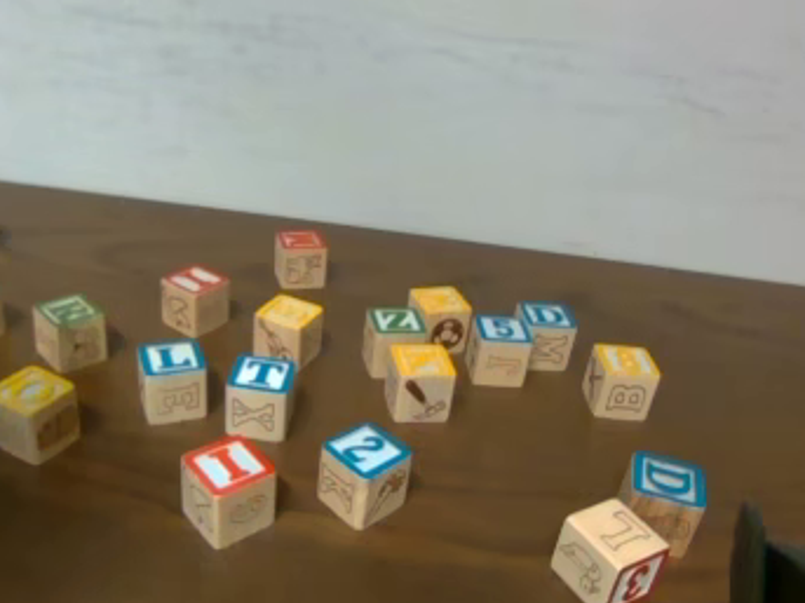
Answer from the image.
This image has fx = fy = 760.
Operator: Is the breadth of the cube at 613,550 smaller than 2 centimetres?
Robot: no
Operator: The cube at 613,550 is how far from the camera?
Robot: roughly 0.297 metres
